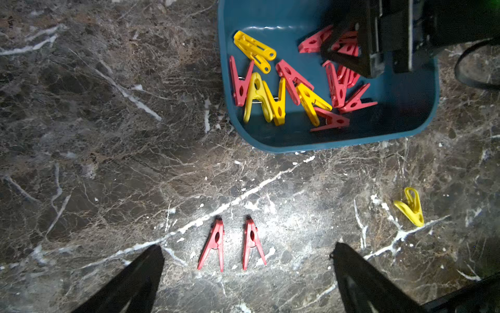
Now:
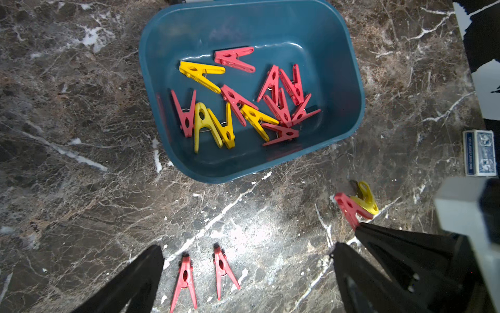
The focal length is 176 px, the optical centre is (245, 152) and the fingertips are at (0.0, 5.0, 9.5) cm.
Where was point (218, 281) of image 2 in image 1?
[246, 251]
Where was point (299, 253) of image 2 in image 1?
[329, 246]
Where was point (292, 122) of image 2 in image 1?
[344, 109]
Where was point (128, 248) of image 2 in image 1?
[169, 198]
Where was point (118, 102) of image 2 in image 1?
[180, 57]
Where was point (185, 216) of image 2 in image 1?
[224, 180]
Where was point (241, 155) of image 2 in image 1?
[288, 133]
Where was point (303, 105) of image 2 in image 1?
[359, 94]
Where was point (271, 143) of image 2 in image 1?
[318, 129]
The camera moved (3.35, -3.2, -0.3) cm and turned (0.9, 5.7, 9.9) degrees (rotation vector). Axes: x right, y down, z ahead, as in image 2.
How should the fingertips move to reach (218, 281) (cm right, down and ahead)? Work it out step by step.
Match in image 1: (246, 251)
Lens distortion: small
Without the rotation = (246, 251) rotated by (-0.9, -5.7, -9.9) degrees = (246, 254)
Shift in x = 246 - 218 = 28 px
Pixels from centre = 246 - 245 = 1 px
Depth = (focal length * move right - pixels from centre * move ahead) / shift = (176 * 3.35 - 1 * (-0.3)) / 28 = (589.6 - (-0.3)) / 28 = 589.9 / 28 = 21.1 cm
Right of the camera: about -3.3 cm
Down from the camera: about 14.5 cm
Offset = (right, down, depth) - fingertips = (-3.3, 14.5, 21.1) - (0.0, 5.0, 9.5) = (-3.3, 9.5, 11.6) cm
Would the fingertips close on that exact spot? no
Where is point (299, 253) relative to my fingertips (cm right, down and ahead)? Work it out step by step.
Match in image 1: (329, 246)
Lens distortion: small
Without the rotation = (329, 246) rotated by (-0.9, -5.7, -9.9) degrees = (323, 231)
Shift in x = 323 - 299 = 24 px
Pixels from centre = 323 - 245 = 78 px
Depth = (focal length * move right - pixels from centre * move ahead) / shift = (176 * 3.35 - 78 * (-0.3)) / 24 = (589.6 - (-23.4)) / 24 = 613 / 24 = 25.5 cm
Right of the camera: about 7.8 cm
Down from the camera: about 13.8 cm
Offset = (right, down, depth) - fingertips = (7.8, 13.8, 25.5) - (0.0, 5.0, 9.5) = (7.8, 8.8, 16.0) cm
Would the fingertips close on that exact spot? no
